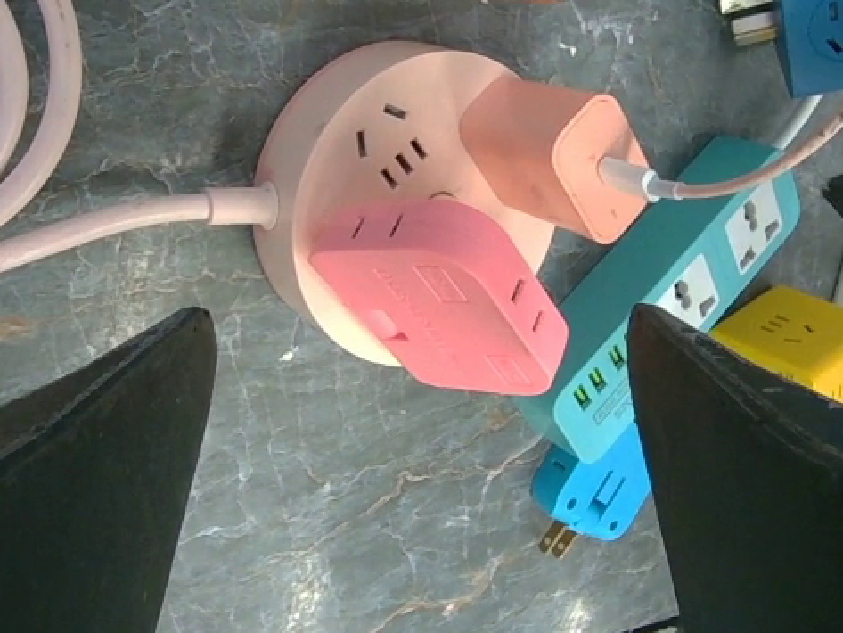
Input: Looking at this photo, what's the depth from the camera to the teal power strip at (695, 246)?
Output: 12.5 inches, roughly.
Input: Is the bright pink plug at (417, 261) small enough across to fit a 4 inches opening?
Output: yes
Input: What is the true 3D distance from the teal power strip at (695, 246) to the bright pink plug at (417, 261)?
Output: Close to 6.8 inches.
